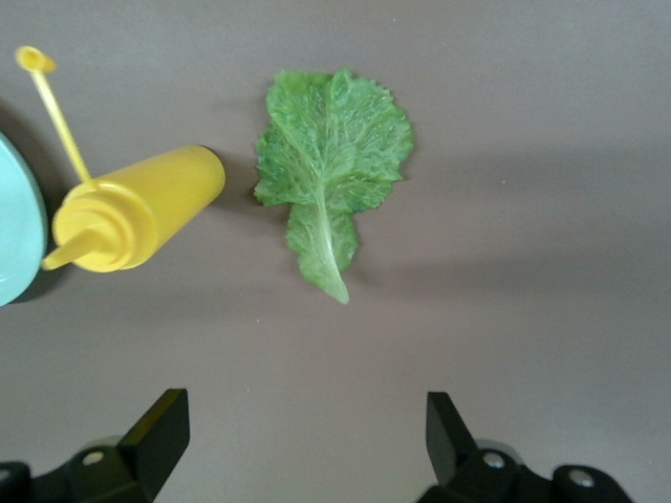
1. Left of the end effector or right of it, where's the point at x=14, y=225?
left
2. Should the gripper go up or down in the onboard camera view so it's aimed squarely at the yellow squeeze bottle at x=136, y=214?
up
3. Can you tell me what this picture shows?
A yellow squeeze bottle with a strap and cap lies next to a green lettuce leaf on a plain grey surface, with part of a round light-blue object at the left edge and two black gripper fingers at the bottom.
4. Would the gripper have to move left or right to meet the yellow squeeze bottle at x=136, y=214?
left
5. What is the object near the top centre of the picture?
A green lettuce leaf
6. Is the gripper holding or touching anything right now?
No, nothing
